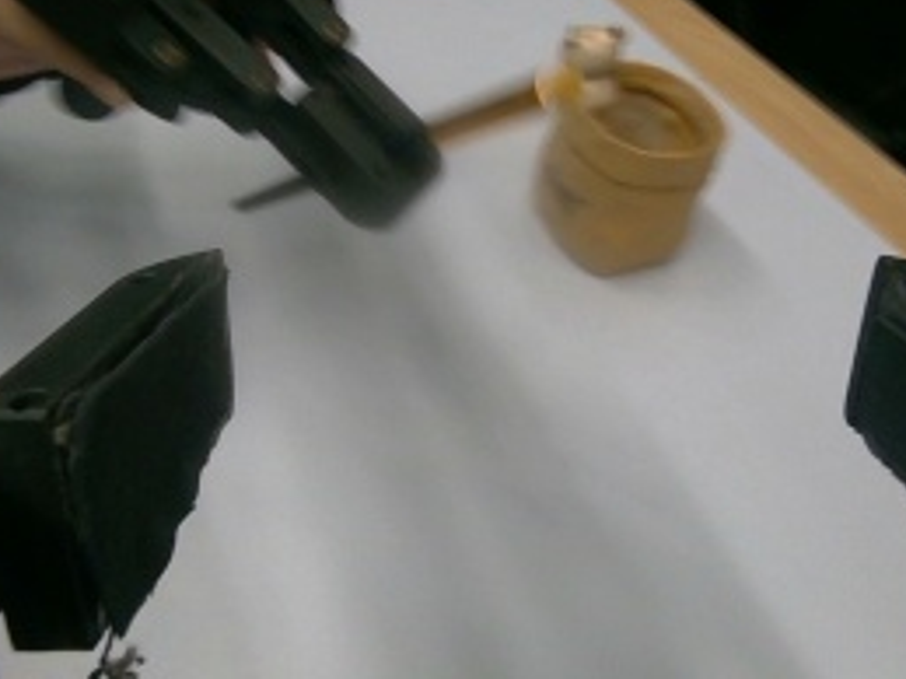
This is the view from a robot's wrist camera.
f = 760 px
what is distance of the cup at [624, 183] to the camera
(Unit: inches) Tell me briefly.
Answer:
The cup at [624, 183] is at a depth of 13.0 in.
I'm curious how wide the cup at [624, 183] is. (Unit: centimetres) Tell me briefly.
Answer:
From the image, the width of the cup at [624, 183] is estimated at 7.3 cm.
